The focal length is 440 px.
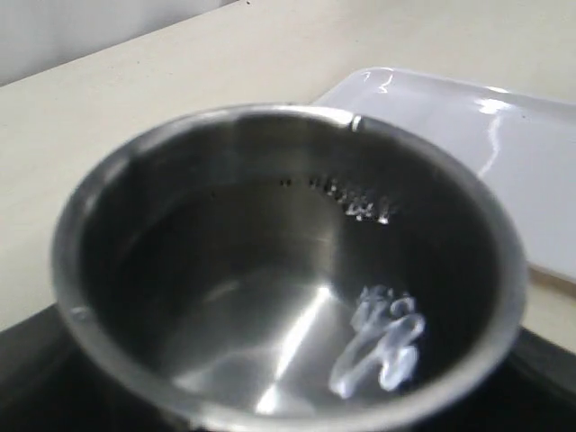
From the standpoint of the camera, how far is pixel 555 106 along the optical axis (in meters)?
0.327

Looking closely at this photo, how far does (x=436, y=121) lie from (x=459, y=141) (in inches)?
1.17

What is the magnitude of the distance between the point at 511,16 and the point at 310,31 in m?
0.251

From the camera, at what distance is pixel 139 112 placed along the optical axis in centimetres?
34.1

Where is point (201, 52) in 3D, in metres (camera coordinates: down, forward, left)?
(-0.146, 0.452, 0.086)

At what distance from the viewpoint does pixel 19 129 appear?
32.1cm

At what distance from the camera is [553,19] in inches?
20.98

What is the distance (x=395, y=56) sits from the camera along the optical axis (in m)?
0.438

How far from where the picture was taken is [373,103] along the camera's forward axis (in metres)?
0.342

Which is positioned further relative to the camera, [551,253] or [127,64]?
[127,64]

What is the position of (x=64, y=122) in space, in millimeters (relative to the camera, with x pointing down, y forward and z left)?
(-54, 328, 163)

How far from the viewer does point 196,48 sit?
463 millimetres

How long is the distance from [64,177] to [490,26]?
18.81 inches

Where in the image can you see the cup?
(271, 181)

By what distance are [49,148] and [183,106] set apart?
10.0 centimetres

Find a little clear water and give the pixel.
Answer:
[378,346]

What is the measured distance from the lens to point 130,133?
31.4 centimetres

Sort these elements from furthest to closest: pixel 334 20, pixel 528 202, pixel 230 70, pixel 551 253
pixel 334 20, pixel 230 70, pixel 528 202, pixel 551 253

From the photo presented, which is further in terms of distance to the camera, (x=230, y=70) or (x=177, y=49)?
(x=177, y=49)
